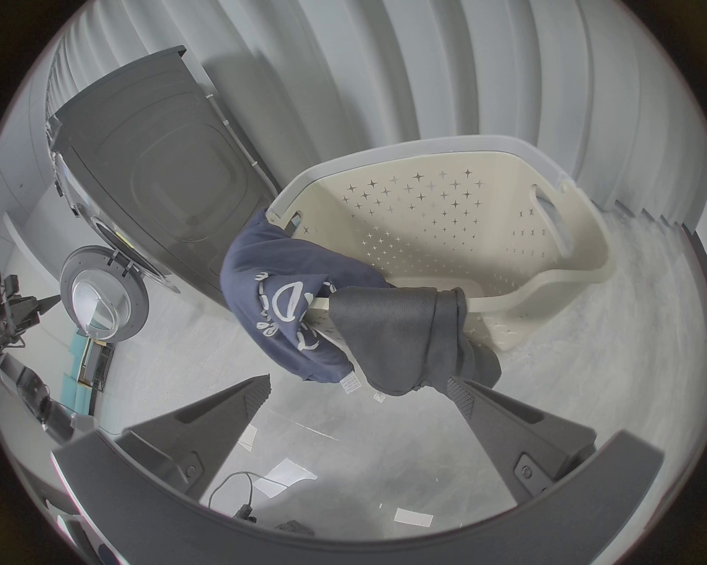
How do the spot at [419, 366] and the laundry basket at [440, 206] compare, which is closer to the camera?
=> the spot at [419, 366]
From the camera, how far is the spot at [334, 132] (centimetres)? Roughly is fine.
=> 51 centimetres
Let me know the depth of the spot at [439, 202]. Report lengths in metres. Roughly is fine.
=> 0.31 metres
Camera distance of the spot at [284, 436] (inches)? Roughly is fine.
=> 15 inches
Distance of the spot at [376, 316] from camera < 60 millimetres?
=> no
